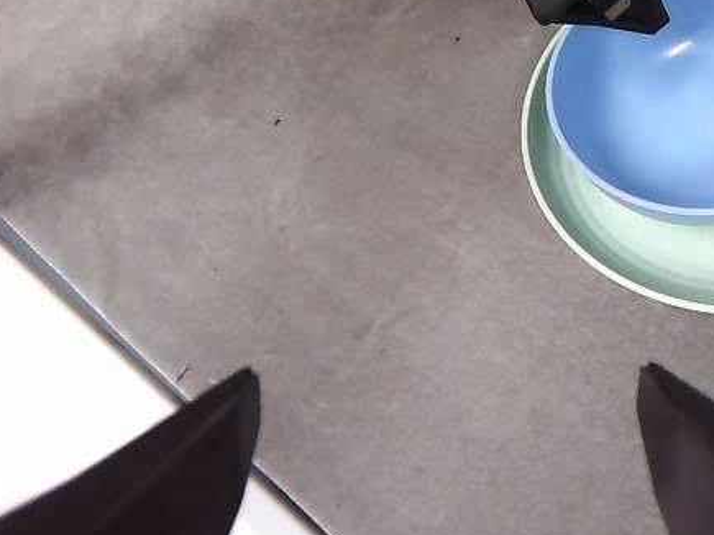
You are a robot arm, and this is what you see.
How far forward, along the gripper's axis, is the white strip at (25, 363) from the tips of the jaws? Report lengths in centimetres. Answer in JSON.

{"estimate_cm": 26.4}

In this wrist-cam shot, is the white strip at (25, 363) on the left or the right side of the fingers? Answer in JSON.

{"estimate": "left"}

